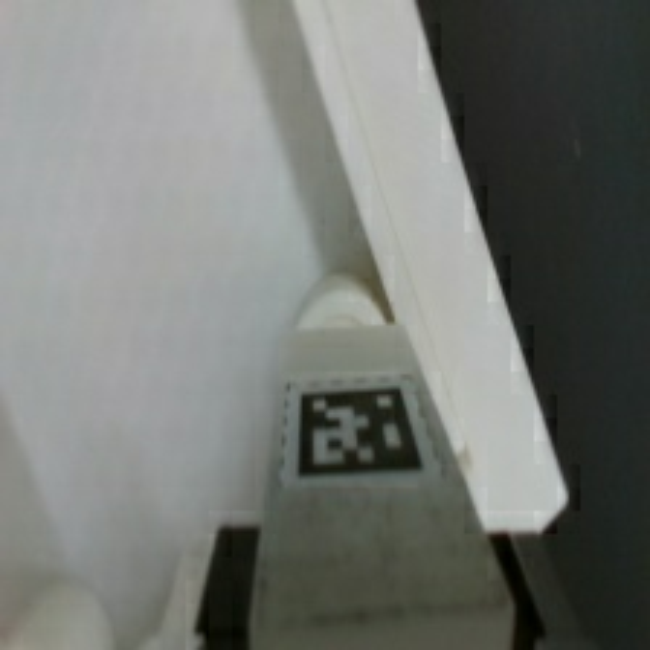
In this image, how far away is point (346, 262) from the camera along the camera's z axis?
0.155 m

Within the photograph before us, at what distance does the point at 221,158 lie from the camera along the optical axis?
0.153 m

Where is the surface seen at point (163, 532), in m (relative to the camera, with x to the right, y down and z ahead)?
(-0.059, 0.042, 0.163)

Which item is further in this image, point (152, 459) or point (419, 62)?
point (152, 459)

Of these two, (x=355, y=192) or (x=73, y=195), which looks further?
(x=73, y=195)

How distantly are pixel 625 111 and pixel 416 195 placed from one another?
7.9 centimetres

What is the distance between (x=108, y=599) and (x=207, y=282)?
0.075 metres

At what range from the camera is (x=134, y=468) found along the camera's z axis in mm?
162

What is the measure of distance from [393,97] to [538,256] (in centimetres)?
6.5

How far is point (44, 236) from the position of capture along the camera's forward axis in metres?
0.156

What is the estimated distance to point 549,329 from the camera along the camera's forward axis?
0.513ft

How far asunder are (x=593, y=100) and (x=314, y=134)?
9.1 cm

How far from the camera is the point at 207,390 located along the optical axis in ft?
0.522

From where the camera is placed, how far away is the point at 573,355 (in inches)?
6.18

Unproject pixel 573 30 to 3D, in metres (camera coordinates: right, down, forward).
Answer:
(0.078, -0.053, 0.148)

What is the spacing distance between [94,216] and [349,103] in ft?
0.300

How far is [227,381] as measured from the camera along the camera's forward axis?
15.9cm

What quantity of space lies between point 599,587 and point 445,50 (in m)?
0.119

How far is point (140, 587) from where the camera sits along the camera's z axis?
16.5 cm

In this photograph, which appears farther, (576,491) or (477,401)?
(576,491)

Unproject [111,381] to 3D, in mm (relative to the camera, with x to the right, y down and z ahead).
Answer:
(-76, 12, 160)
